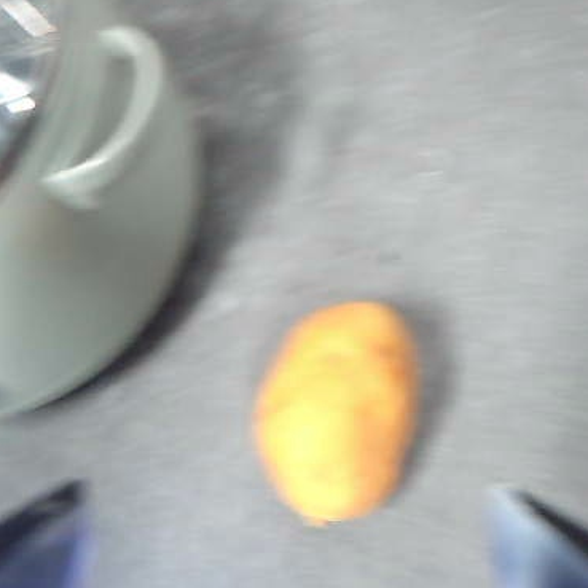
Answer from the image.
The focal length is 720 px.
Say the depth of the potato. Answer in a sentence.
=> The distance from the camera to the potato is 286 millimeters.
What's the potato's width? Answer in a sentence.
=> A grasp on the potato requires a jaw opening of about 68 millimeters.
